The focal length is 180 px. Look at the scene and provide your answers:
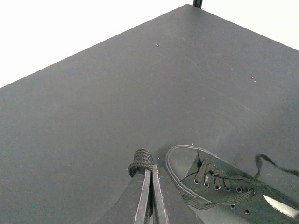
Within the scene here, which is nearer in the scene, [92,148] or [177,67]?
[92,148]

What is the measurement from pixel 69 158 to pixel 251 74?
507 mm

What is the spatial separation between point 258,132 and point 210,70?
0.22 meters

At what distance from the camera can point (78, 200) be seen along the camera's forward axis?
322 mm

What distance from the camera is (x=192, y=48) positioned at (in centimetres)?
58.5

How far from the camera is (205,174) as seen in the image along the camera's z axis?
29.9 centimetres

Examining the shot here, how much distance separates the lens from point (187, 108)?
17.40 inches

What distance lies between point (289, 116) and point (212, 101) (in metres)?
0.18

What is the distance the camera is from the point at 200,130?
404mm

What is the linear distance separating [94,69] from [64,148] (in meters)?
0.25

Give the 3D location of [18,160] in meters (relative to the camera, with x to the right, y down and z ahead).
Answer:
(-0.266, 0.095, 0.368)

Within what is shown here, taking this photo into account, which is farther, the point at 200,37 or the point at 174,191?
the point at 200,37

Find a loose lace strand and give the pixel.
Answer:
(273,163)

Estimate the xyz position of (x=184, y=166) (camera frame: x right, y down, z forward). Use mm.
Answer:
(59, 91, 310)

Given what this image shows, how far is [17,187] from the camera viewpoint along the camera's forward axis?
1.104 ft

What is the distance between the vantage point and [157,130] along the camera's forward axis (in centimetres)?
40.6

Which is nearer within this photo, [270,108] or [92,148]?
[92,148]

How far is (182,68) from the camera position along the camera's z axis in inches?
20.80
